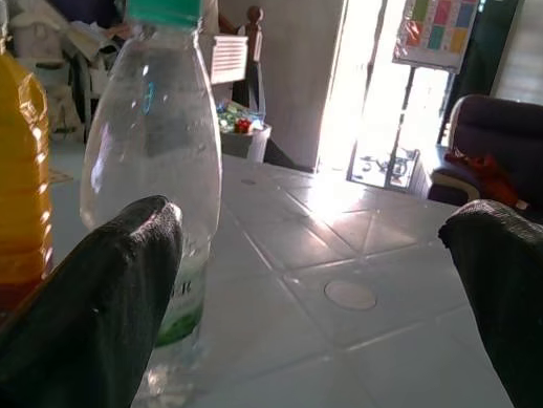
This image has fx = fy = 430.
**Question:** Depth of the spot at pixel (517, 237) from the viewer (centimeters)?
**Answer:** 7.7 centimeters, roughly.

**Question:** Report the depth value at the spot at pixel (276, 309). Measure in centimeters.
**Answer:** That's 34.8 centimeters.

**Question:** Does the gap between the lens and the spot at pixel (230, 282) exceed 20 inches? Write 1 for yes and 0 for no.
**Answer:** 0

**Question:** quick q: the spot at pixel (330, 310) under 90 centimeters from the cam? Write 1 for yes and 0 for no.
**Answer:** 1

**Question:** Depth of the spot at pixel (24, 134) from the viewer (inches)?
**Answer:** Around 7.9 inches.

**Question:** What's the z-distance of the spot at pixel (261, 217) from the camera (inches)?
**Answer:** Somewhere near 21.0 inches.

